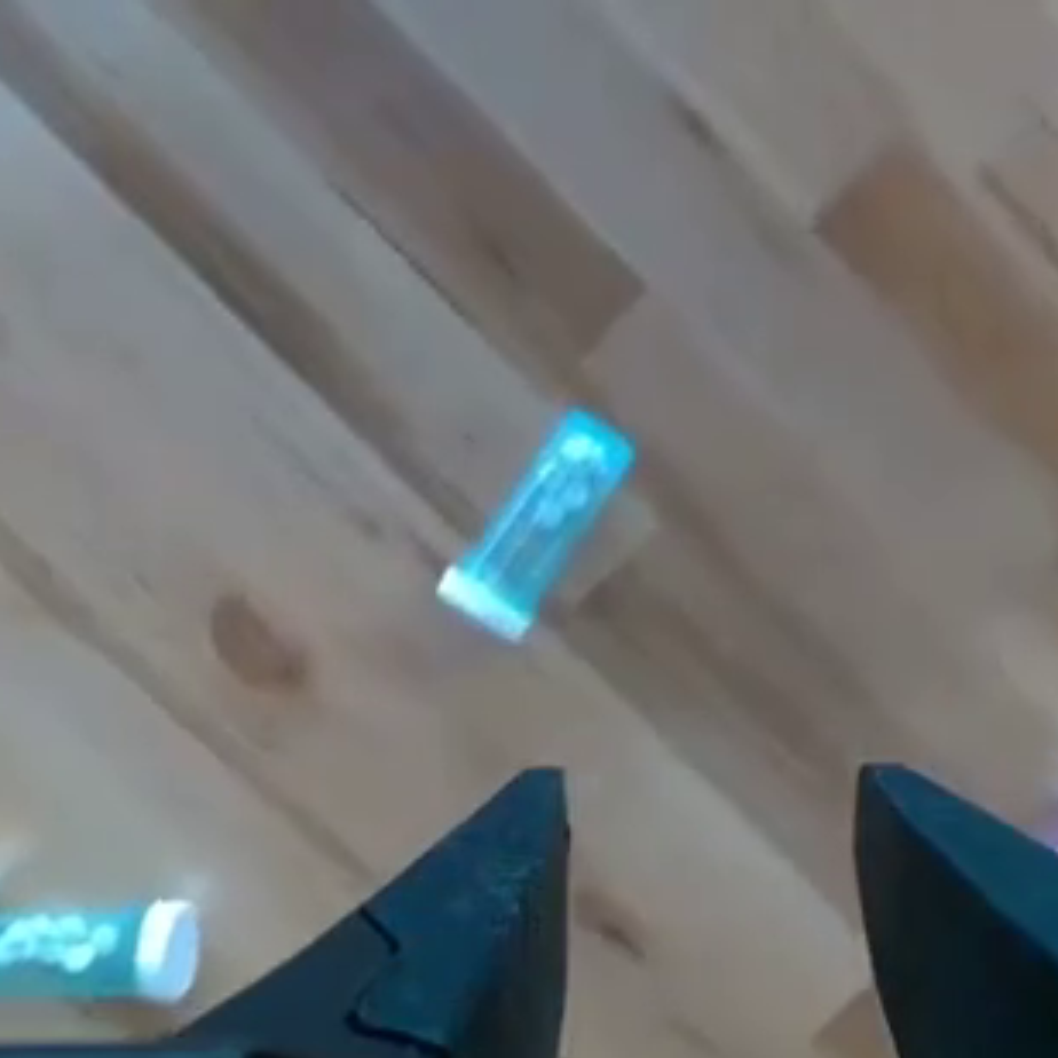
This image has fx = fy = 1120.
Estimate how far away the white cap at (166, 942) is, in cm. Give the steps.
Actual span ≈ 2.9 cm
Opposite edges: (166, 901), (166, 1001)
Apparent span = 1001 - 901 = 100 px
Depth = focal length × actual span / apparent span = 1120 × 2.9 / 100 = 32.5 cm
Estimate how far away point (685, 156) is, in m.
0.31
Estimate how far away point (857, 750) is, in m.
0.33
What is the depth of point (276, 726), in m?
0.32
